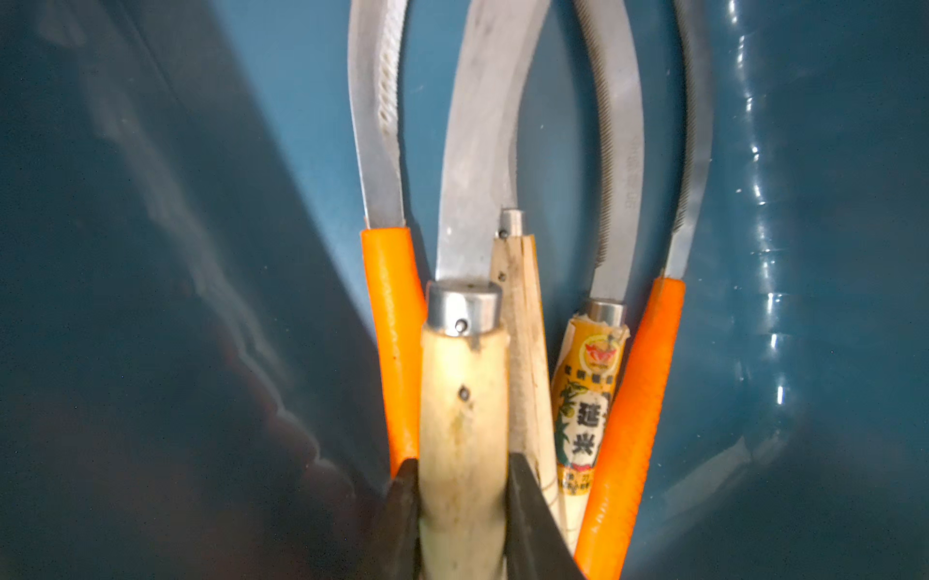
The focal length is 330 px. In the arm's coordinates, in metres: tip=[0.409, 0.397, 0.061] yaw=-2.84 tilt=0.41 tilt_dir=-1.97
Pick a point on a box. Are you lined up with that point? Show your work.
Box: pixel (151, 252)
Where the gripper would land: (465, 473)
Error right in the image ~ -0.079 m
Error up in the image ~ 0.059 m
Image right, in the arm's axes = (cos(yaw), sin(yaw)) = (cos(-2.84), sin(-2.84)) = (-0.955, -0.297)
Image up, in the arm's axes = (-sin(yaw), cos(yaw)) = (0.297, -0.955)
Move = error right * image right + error up * image up = -0.079 * (-0.955, -0.297) + 0.059 * (0.297, -0.955) = (0.093, -0.033) m
New position = tip + move = (0.409, 0.397) + (0.093, -0.033) = (0.502, 0.364) m
Distance to move = sqrt(0.093**2 + (-0.033)**2) = 0.099 m
Lined up (within 0.02 m)? 0.099 >= 0.02, so no
